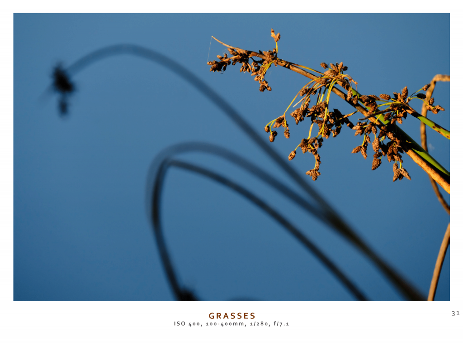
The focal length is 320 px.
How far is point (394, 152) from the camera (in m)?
0.190
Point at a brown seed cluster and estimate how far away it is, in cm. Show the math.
Pixel: (335, 116)
Edge pixels: (210, 62), (400, 141)
Size in pixels = √((400 − 210)² + (141 − 62)²) = 206 px
Real size ≈ 12.5 cm
Distance from the camera = focal length × real size / size in pixels = 320 × 12.5 / 206 = 19.4 cm
